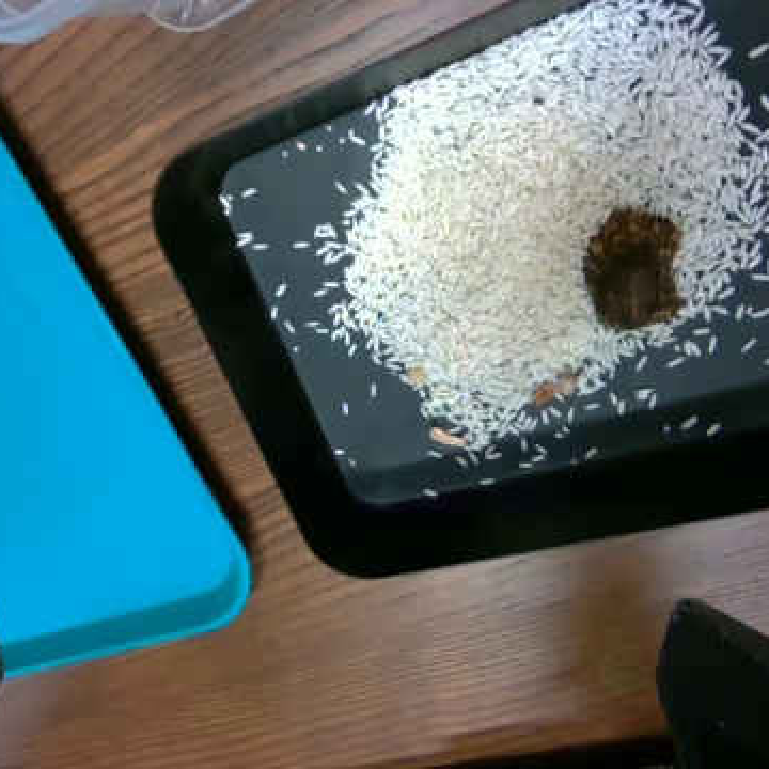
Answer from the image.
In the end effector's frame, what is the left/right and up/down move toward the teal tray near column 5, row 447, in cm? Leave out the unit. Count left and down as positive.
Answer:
17.2, 11.4
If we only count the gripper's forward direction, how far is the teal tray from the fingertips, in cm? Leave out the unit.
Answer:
24.7
